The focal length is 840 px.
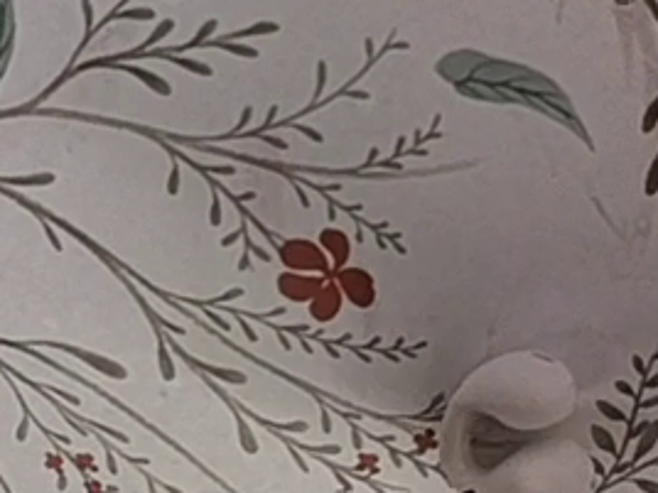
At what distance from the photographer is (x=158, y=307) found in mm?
130

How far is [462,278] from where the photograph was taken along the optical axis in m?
0.123

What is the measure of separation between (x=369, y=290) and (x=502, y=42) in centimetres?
4.1

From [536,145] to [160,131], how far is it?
0.056m

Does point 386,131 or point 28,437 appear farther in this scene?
point 28,437

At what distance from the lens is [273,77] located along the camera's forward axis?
119 millimetres

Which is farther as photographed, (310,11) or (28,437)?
(28,437)

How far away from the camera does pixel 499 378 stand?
0.124 meters

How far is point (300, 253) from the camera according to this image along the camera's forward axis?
125mm

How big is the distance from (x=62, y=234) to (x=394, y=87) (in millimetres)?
57

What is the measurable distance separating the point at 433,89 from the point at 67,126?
0.185 ft

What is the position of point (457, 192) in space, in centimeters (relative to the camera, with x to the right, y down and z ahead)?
(1.9, -0.8, 12.0)

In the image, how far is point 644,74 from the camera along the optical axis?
0.369ft

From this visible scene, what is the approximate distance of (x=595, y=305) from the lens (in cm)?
12.1

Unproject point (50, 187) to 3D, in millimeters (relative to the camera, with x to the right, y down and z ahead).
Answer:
(-44, -9, 128)

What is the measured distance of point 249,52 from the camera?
11.9 centimetres

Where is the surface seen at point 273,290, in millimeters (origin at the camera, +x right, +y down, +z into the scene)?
(-8, 7, 127)

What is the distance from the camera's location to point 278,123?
0.121 meters

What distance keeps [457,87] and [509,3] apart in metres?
0.014
